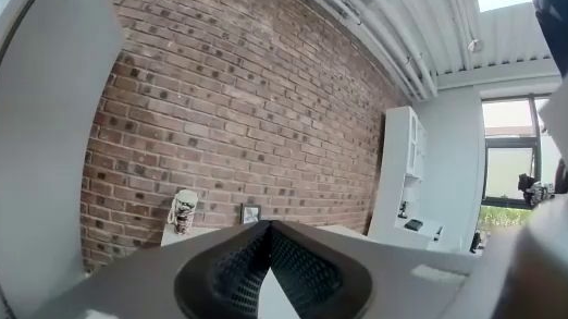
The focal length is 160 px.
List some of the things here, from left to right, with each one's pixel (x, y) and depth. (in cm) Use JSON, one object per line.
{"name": "small picture frame", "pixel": [250, 213], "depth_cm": 79.6}
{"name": "white shelving cabinet", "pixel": [398, 194], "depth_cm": 117.9}

